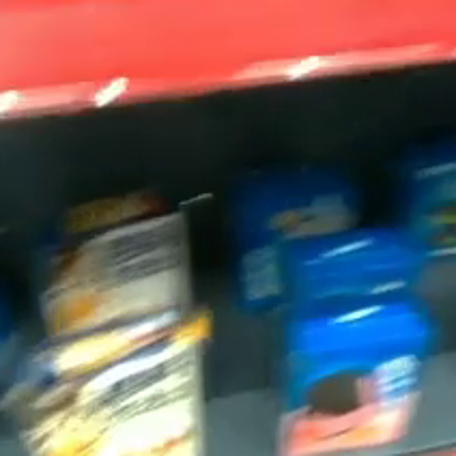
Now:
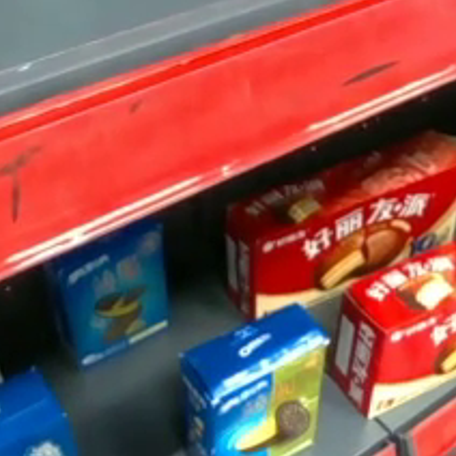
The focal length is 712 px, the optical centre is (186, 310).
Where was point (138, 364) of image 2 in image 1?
[447, 271]
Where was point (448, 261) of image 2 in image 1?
out of view
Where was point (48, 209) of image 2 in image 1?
out of view
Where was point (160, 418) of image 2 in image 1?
out of view
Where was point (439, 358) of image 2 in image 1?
out of view
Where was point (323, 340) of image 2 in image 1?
out of view
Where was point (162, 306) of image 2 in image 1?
out of view
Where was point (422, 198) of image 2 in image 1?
out of view
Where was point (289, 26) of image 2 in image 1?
out of view
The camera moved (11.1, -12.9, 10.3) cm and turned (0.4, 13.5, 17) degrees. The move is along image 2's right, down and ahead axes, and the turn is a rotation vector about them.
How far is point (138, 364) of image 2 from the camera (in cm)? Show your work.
Same point in image 1: (447, 271)
Lens distortion: small
With the camera's turn undone = (447, 271) rotated by (-0.4, -13.5, -17) degrees = (251, 231)
Shift in y = 231 - 364 = -133 px
Pixels from centre = 231 - 310 = -79 px
Depth = (focal length × move down - pixels from centre × move ahead) / shift = (712 × (-12.9) - (-79) × 10.3) / (-133) = (-9184.8 - (-813.7)) / (-133) = -8371.1 / (-133) = 62.9 cm
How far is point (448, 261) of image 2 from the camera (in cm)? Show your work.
Same point in image 1: out of view, so can't triangulate
Depth by eye ≈ 55.5 cm
